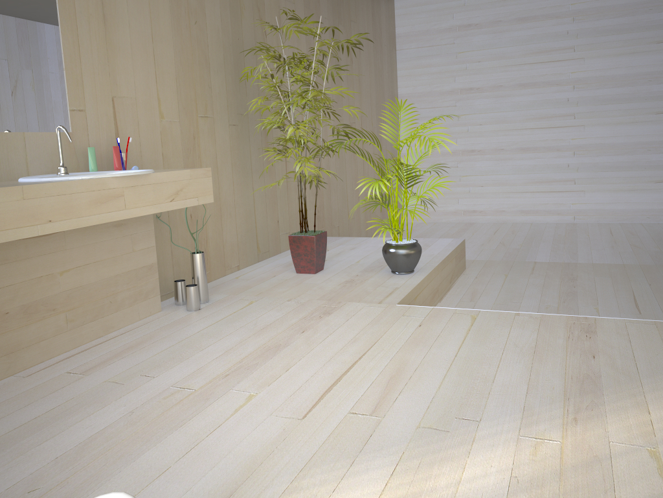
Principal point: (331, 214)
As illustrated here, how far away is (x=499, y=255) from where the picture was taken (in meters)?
5.41

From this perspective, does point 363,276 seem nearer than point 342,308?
No

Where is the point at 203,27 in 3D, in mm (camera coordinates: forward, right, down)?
(3739, -834, -1218)

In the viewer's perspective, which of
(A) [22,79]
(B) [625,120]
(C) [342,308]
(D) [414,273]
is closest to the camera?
(A) [22,79]

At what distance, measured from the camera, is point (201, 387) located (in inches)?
82.6

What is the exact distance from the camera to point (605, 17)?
674cm

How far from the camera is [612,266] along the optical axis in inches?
187

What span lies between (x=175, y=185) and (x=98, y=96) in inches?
27.9

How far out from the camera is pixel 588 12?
6803 mm

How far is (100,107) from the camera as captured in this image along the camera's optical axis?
293cm

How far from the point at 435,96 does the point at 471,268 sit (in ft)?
11.0

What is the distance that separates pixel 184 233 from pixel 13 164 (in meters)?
1.22

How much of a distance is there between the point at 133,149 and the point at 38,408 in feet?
5.08

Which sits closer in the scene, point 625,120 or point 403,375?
point 403,375

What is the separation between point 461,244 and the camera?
187 inches

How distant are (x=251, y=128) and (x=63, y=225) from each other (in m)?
2.35

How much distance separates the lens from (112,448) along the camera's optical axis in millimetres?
1692

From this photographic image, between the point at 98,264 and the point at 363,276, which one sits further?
the point at 363,276

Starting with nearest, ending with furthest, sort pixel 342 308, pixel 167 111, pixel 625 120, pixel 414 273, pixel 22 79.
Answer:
pixel 22 79 → pixel 342 308 → pixel 167 111 → pixel 414 273 → pixel 625 120

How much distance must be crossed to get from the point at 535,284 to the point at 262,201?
7.11 ft

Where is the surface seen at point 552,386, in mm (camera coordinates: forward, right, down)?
(1950, 752, 583)

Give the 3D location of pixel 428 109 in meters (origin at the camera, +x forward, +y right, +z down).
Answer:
(7.69, 1.31, -1.40)

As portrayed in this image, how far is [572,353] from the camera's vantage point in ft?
7.30
